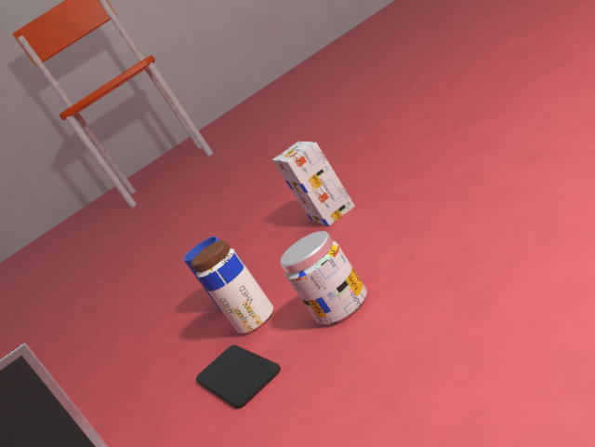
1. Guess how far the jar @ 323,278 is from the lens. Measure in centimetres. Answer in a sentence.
The depth of the jar @ 323,278 is 82.4 cm.
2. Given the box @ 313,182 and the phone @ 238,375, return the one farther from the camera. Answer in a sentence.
Checking the box @ 313,182 against the phone @ 238,375, the farther from the camera turns out to be the box.
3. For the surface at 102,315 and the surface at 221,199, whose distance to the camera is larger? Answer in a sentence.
Comparing the surface at 221,199 and the surface at 102,315, the more distant object is the surface at 221,199.
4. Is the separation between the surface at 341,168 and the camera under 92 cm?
No.
